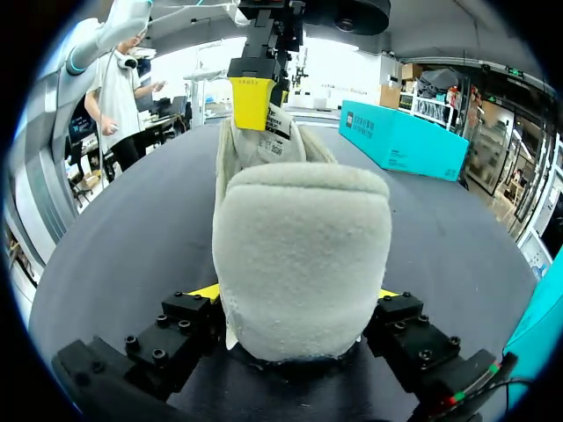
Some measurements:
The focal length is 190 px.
Looking at this photo, what's the depth of the point at x=193, y=186? (Unit: metres) Answer: 0.263 m
please estimate depth for the point at x=300, y=115
(Unit: metres) Answer: 1.112 m
Say how far the point at x=183, y=174 is from the point at x=300, y=115. (Unit: metres) Answer: 1.040 m
What's the distance between the point at x=193, y=186 and the point at x=371, y=84? (Unit: metres) Answer: 4.712 m
